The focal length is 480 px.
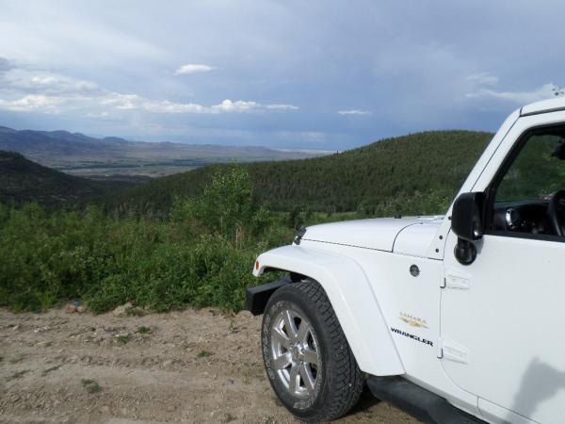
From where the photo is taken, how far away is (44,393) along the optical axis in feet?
11.8

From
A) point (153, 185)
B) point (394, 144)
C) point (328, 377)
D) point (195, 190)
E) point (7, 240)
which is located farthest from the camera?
point (394, 144)

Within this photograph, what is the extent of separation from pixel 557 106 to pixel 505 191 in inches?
19.0

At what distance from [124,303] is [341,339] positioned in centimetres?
352

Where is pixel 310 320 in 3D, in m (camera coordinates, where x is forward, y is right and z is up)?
(3.03, 0.18, -0.69)

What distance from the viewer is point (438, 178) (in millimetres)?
8648

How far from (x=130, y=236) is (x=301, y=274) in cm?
430

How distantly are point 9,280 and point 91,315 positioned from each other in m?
1.30

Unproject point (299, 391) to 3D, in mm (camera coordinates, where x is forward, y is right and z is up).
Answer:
(3207, 116, -1197)

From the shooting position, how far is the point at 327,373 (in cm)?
290

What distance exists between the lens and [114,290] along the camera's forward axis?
224 inches

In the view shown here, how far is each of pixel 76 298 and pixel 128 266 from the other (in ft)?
2.34

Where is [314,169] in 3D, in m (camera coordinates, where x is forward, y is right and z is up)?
(59.22, 4.00, 5.28)

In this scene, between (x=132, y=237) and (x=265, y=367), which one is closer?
(x=265, y=367)

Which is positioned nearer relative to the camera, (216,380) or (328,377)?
(328,377)

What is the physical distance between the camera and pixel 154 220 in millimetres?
9984

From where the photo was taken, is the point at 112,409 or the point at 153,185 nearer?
the point at 112,409

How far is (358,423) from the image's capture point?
317 centimetres

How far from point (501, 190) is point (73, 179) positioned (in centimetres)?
6119

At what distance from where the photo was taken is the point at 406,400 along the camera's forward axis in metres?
2.53

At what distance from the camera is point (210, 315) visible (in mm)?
5367

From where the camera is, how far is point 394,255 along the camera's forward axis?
270 cm

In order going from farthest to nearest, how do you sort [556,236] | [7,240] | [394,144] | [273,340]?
[394,144] → [7,240] → [273,340] → [556,236]
